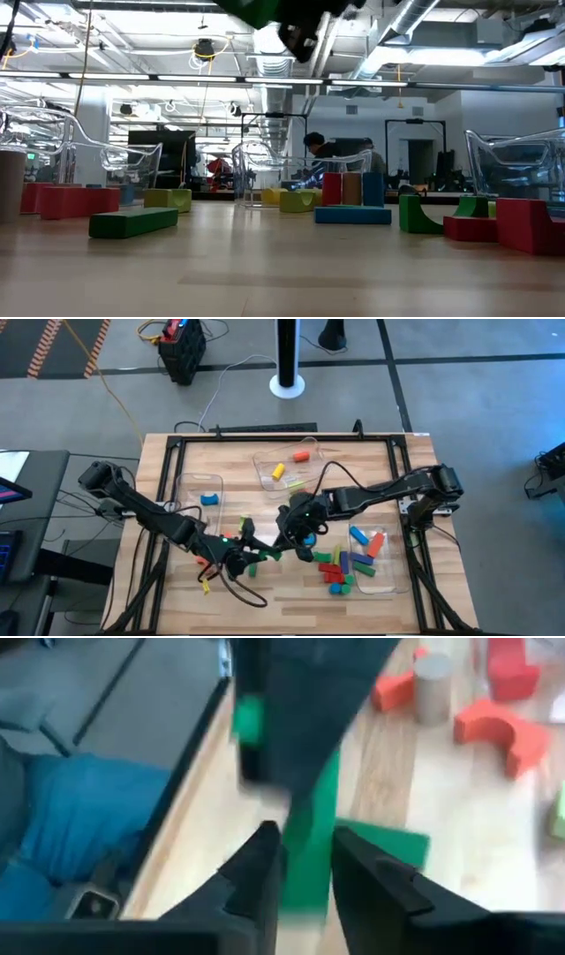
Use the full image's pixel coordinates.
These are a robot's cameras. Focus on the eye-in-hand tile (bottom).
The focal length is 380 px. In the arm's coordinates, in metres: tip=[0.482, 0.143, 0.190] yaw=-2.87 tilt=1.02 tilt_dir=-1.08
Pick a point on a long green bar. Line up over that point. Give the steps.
Long green bar: pixel (307, 816)
Where the gripper would land: (306, 841)
Error right in the image ≈ 0.003 m
Error up in the image ≈ 0.001 m
Image right, in the arm's axes = (cos(yaw), sin(yaw)) = (cos(-2.87), sin(-2.87)) = (-0.963, -0.268)
Image up, in the arm's axes = (-sin(yaw), cos(yaw)) = (0.268, -0.963)
Move = error right × image right + error up × image up = 0.003 × (-0.963, -0.268) + 0.001 × (0.268, -0.963) = (-0.003, -0.002) m
Target = tip + move = (0.482, 0.143) + (-0.003, -0.002) = (0.479, 0.141) m
Distance to move = √((-0.003)² + (-0.002)²) = 0.004 m
Lined up before the move (within 0.02 m)? 0.004 < 0.02, so yes
